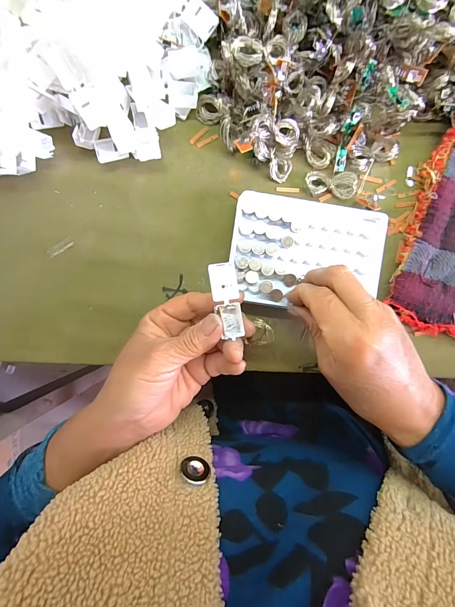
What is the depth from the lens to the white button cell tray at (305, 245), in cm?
28.0
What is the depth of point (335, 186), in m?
0.291
